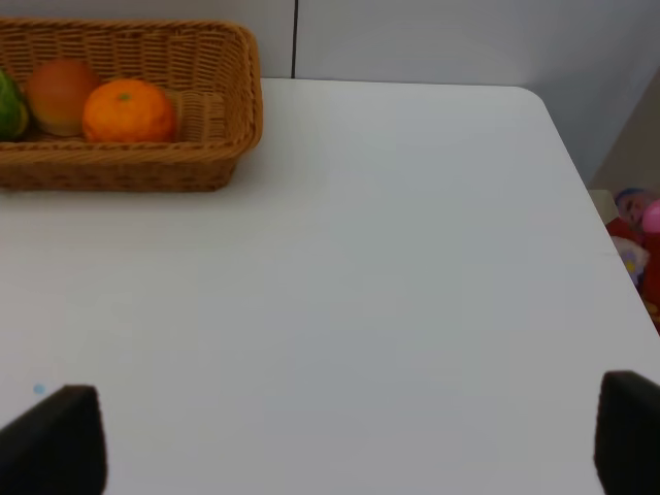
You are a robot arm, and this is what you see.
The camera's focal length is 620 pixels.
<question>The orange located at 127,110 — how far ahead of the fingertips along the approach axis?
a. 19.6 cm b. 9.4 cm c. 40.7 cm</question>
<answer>c. 40.7 cm</answer>
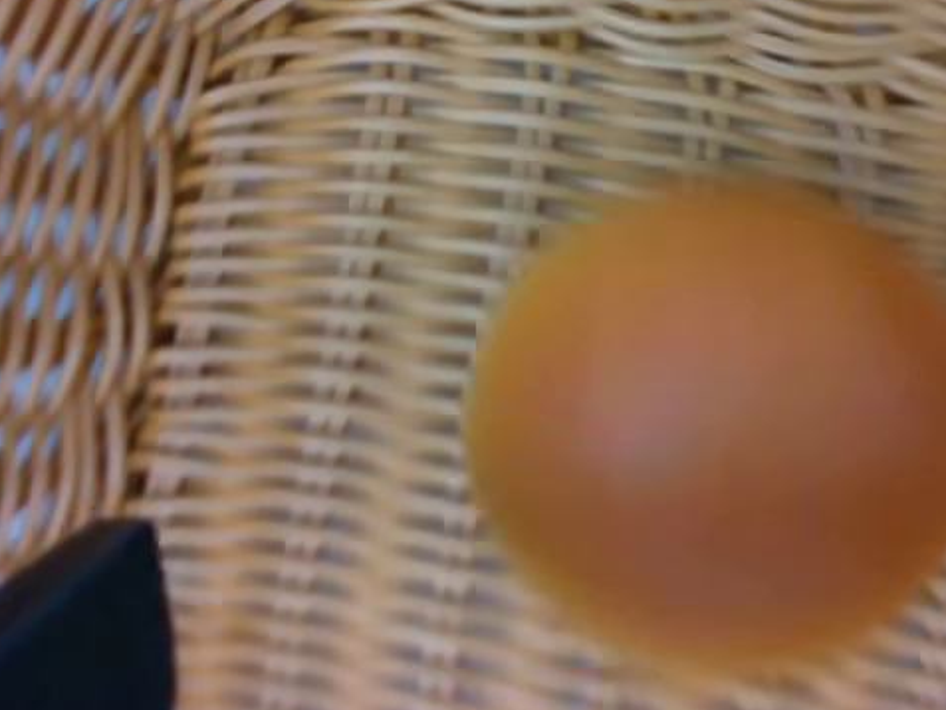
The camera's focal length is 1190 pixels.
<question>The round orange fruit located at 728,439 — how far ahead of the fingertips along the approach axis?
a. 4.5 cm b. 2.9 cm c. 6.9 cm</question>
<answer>b. 2.9 cm</answer>
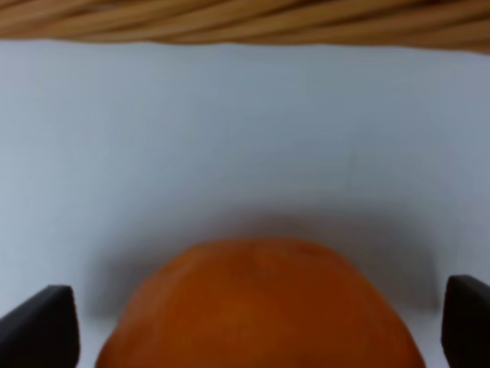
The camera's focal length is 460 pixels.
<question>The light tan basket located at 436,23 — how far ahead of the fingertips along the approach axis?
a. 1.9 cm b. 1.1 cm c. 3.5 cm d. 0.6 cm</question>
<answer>c. 3.5 cm</answer>
